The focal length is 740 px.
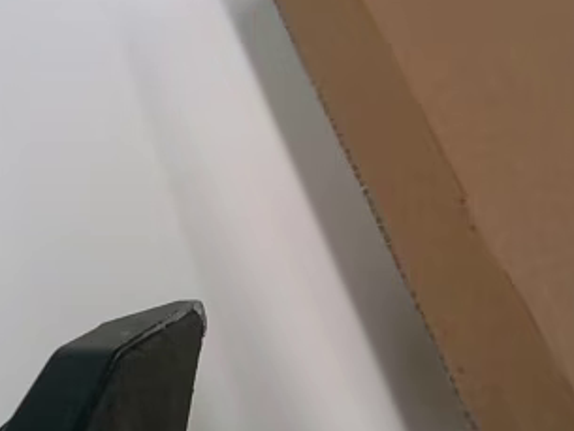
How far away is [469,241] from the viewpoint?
162mm

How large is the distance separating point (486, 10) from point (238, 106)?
2.87 inches

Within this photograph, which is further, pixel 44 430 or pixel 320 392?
pixel 320 392

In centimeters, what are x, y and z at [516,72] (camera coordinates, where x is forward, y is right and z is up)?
(18.9, 6.0, 3.8)

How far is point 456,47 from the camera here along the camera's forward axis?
0.642 ft

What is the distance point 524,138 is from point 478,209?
24 mm

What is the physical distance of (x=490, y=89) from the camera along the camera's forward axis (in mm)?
188

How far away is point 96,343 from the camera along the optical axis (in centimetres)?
8.0

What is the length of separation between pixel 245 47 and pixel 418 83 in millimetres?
50

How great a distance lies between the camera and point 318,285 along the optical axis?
16.8 centimetres

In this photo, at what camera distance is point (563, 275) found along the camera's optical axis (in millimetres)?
160

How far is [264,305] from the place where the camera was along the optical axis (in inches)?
6.54

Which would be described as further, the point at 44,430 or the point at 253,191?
the point at 253,191

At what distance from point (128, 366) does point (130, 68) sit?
14.7 cm

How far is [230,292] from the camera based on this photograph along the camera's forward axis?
0.169 metres

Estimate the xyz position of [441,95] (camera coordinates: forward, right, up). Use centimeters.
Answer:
(18.9, 4.0, 3.1)

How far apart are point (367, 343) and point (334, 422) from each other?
1.9cm

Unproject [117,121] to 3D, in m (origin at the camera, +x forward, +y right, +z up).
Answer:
(0.201, -0.043, 0.024)

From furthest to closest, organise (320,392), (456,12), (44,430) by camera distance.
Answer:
(456,12), (320,392), (44,430)

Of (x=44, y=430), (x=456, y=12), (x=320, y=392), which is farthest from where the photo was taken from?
(x=456, y=12)

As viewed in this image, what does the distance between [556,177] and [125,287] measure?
0.343 feet

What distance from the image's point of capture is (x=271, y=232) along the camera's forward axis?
0.579 feet
